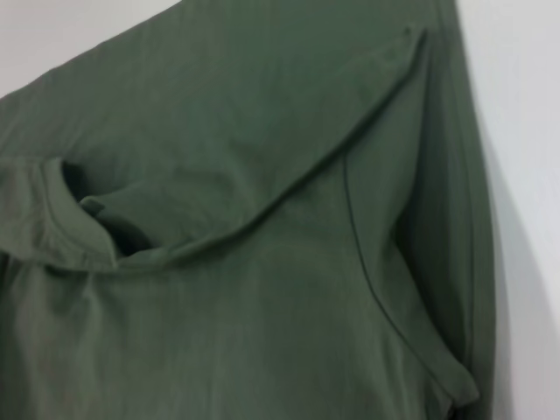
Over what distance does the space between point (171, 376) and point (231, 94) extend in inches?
7.57

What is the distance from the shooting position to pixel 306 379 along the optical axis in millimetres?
241

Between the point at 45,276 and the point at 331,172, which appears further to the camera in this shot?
the point at 45,276

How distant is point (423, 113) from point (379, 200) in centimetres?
5.4

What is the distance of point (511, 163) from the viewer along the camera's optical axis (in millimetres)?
242

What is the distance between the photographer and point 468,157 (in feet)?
0.835

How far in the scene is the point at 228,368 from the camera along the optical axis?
27.2 centimetres

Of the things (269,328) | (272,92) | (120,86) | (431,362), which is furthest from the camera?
(120,86)

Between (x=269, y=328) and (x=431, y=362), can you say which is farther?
(x=269, y=328)

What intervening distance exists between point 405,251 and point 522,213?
0.175 feet

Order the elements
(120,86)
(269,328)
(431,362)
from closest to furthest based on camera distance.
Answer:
(431,362) → (269,328) → (120,86)

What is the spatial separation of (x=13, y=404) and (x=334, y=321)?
24.5 centimetres

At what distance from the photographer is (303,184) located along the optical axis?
29.8 centimetres

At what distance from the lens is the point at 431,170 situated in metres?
0.262

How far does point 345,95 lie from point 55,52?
397 mm

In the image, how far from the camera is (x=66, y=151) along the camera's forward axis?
0.460 m

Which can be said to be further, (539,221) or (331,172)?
(331,172)

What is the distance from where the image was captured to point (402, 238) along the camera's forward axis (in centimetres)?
25.5

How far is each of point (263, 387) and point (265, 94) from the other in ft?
0.619

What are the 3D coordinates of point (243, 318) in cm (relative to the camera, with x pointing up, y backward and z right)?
(-5.6, -28.0, -2.2)

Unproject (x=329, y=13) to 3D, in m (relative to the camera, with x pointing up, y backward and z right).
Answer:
(0.132, -0.353, 0.029)

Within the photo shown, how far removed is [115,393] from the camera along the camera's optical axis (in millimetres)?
312

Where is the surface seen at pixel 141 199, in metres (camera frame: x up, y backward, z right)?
(0.010, -0.377, -0.102)
